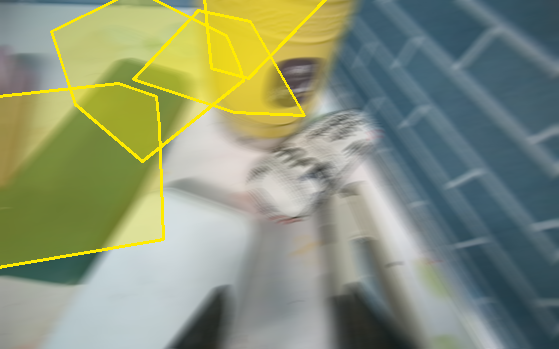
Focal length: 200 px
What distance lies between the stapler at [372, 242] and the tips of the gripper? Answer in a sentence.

Measured from the fingertips, the stapler at [372, 242] is 0.104 m away.

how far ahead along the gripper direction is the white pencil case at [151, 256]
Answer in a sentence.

Looking down the gripper's axis, the fingertips are behind the white pencil case at [151, 256] by 0.032 m.

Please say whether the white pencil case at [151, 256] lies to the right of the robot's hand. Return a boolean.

false

